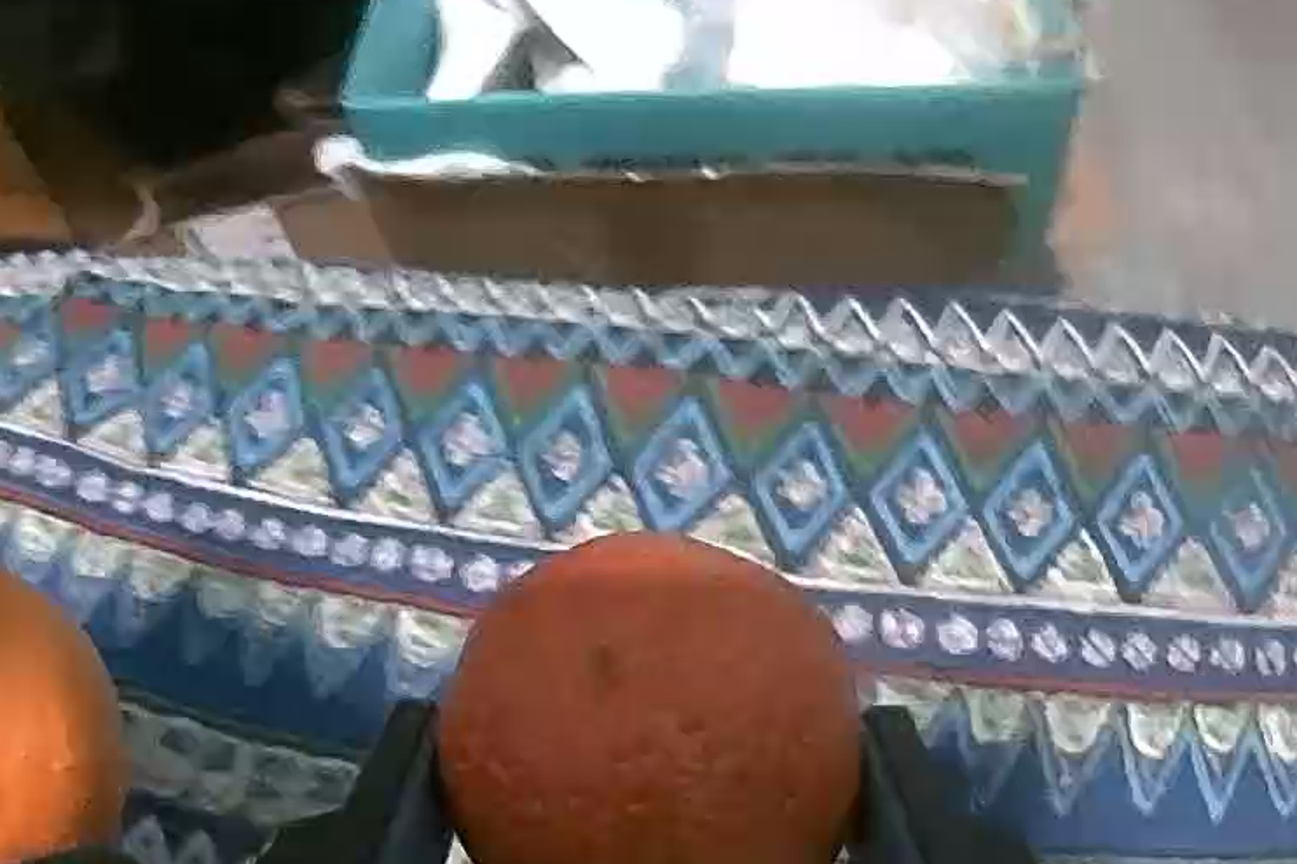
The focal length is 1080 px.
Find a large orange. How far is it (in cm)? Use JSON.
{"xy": [648, 718], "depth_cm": 9.5}
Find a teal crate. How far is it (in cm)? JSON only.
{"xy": [1006, 126], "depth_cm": 46.2}
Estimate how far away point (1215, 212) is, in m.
0.890
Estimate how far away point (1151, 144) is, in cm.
94.6
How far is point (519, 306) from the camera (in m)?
0.351
